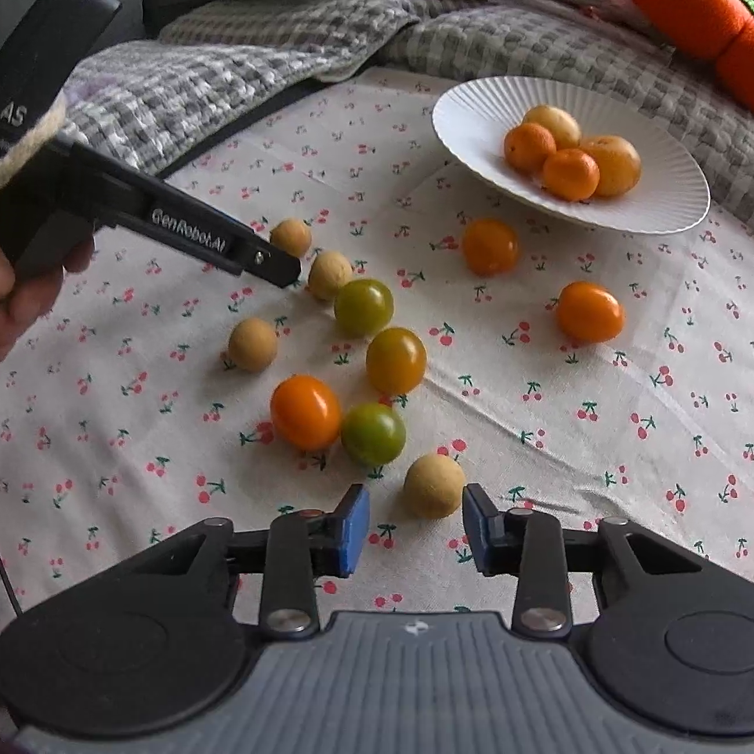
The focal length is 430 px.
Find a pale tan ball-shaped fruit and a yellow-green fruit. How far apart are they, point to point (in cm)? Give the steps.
Pale tan ball-shaped fruit: pixel (432, 490), depth ~ 17.1 cm
Yellow-green fruit: pixel (332, 271), depth ~ 22.0 cm
Difference across the image ~ 11.6 cm
Depth difference = 22.0 - 17.1 = 4.9 cm
Straight-line distance = sqrt(difference across the image**2 + depth difference**2) = sqrt(11.6**2 + 4.9**2) = 12.6 cm
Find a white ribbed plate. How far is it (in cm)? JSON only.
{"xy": [474, 113], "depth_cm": 28.1}
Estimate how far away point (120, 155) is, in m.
0.257
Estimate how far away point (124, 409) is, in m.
0.201
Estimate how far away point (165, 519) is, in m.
0.176
